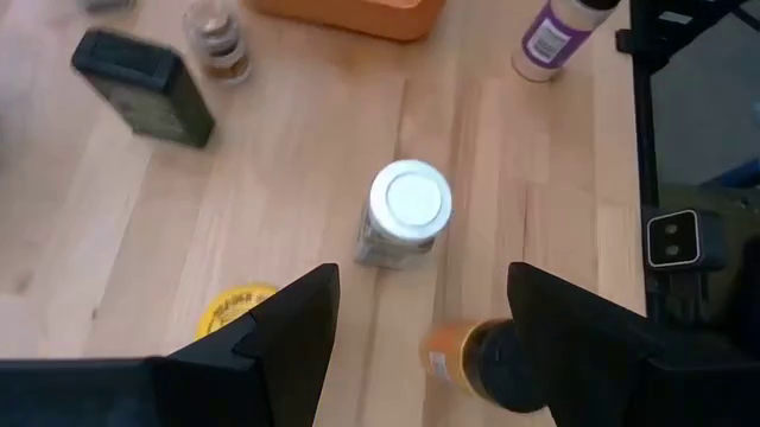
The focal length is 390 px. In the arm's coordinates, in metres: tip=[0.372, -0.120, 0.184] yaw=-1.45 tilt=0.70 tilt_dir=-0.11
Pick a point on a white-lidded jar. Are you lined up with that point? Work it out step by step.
White-lidded jar: pixel (407, 209)
Where the gripper would land, going straight down: (349, 322)
Offset right in the image ≈ 0.017 m
Offset up in the image ≈ 0.051 m
Image right, in the arm's axes = (cos(yaw), sin(yaw)) = (cos(-1.45), sin(-1.45)) = (0.121, -0.993)
Image up, in the arm's axes = (-sin(yaw), cos(yaw)) = (0.993, 0.121)
Move = offset right · image right + offset up · image up = 0.017 · (0.121, -0.993) + 0.051 · (0.993, 0.121) = (0.053, -0.011) m
New position = tip + move = (0.372, -0.120) + (0.053, -0.011) = (0.425, -0.131) m
Distance to move = √(0.053² + (-0.011)²) = 0.054 m
Lined up (within 0.02 m)? 0.054 ≥ 0.02, so no
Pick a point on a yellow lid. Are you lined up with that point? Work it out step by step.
Yellow lid: pixel (241, 298)
Where the gripper would land, going straight down: (349, 322)
Offset right in the image ≈ -0.060 m
Offset up in the image ≈ 0.004 m
Image right, in the arm's axes = (cos(yaw), sin(yaw)) = (cos(-1.45), sin(-1.45)) = (0.121, -0.993)
Image up, in the arm's axes = (-sin(yaw), cos(yaw)) = (0.993, 0.121)
Move = offset right · image right + offset up · image up = -0.060 · (0.121, -0.993) + 0.004 · (0.993, 0.121) = (-0.003, 0.060) m
New position = tip + move = (0.372, -0.120) + (-0.003, 0.060) = (0.369, -0.060) m
Distance to move = √((-0.003)² + 0.060²) = 0.060 m
Lined up (within 0.02 m)? 0.060 ≥ 0.02, so no
